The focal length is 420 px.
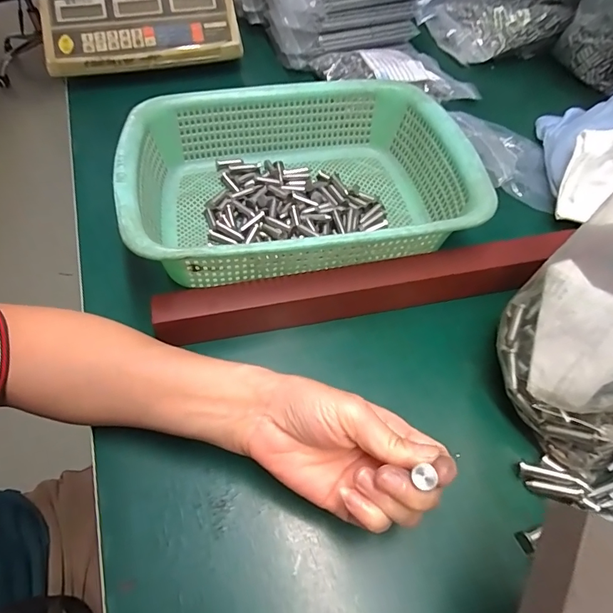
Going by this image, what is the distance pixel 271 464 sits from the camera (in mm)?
242

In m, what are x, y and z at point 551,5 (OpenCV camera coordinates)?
(0.336, -0.417, 0.601)

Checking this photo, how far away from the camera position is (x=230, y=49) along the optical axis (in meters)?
0.554

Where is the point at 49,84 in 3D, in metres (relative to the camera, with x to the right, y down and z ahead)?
(-1.247, -1.073, 1.909)

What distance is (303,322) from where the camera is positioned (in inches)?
13.78

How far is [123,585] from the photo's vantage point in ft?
0.789

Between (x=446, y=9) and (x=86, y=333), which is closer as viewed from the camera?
(x=86, y=333)

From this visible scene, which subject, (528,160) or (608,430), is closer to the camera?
(608,430)

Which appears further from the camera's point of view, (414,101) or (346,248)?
(414,101)

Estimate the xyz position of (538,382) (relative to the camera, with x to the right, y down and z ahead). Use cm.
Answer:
(14.4, 4.7, 28.0)

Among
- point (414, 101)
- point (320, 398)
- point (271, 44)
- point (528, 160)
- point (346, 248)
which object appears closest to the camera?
point (320, 398)

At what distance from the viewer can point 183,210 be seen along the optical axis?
0.411 metres

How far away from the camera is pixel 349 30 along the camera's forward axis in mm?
577

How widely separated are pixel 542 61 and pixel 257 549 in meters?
0.727

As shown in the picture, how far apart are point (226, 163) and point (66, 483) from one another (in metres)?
0.408

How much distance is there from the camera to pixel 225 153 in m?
0.448

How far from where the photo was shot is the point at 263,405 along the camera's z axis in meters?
0.249

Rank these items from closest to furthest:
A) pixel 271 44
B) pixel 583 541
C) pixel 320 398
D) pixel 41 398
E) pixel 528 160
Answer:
pixel 583 541
pixel 320 398
pixel 41 398
pixel 528 160
pixel 271 44

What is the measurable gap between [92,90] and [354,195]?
0.397 m

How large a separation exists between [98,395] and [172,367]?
48mm

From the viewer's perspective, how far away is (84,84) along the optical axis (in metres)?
0.532

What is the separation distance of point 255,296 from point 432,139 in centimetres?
23.8

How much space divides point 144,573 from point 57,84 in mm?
2364
